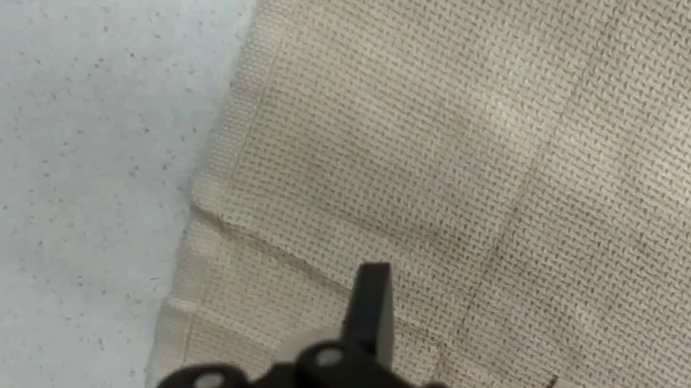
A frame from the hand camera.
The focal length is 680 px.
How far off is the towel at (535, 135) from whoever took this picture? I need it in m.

Approximately 0.328 m

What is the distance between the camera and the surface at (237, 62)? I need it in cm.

Approximately 36.3 cm

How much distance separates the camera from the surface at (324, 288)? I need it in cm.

Approximately 37.8 cm

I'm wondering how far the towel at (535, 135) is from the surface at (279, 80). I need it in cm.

Approximately 13.2 cm

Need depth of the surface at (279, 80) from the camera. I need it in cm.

Approximately 35.5 cm

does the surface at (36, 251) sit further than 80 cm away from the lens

No

